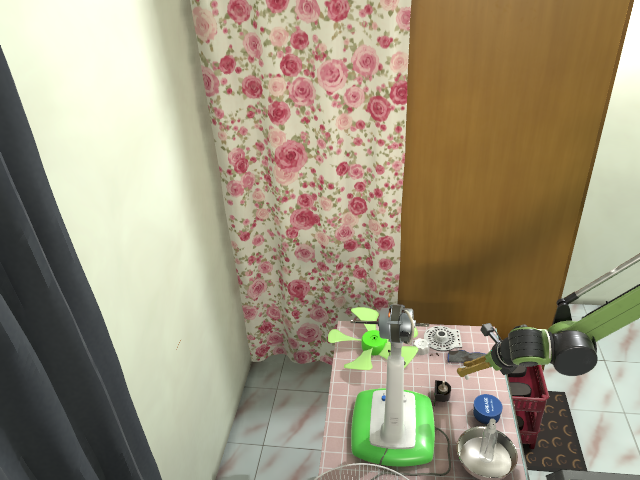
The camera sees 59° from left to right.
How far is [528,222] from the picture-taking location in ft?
6.683

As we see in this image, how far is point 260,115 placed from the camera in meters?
1.956

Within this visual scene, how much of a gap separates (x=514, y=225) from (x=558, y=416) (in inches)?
35.92

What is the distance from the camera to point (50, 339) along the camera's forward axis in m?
0.951

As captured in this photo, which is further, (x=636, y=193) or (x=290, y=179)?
(x=636, y=193)

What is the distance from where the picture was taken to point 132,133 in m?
1.448

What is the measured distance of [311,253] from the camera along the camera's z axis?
7.341 ft

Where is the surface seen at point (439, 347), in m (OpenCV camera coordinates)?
(0.378, 0.340, 1.780)

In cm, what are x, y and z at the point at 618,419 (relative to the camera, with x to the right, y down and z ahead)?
(124.9, 75.1, 235.2)

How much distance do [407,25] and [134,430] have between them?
1336 mm

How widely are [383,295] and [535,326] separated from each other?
0.642m

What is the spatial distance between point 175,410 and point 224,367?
50.8 centimetres

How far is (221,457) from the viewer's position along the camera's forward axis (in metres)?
2.291

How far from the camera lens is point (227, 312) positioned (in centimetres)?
231.1

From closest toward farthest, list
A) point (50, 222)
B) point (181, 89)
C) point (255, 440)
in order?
point (50, 222) → point (181, 89) → point (255, 440)

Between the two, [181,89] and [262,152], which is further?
[262,152]

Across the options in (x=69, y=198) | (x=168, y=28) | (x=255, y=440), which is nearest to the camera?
(x=69, y=198)

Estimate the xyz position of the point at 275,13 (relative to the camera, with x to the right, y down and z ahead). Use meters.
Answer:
(-0.137, -0.697, 1.729)

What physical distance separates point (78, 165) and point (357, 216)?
44.34 inches

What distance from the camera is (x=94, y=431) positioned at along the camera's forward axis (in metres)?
1.084

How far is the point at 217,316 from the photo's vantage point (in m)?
2.183

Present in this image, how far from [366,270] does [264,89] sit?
823mm

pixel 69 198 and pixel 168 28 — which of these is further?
pixel 168 28
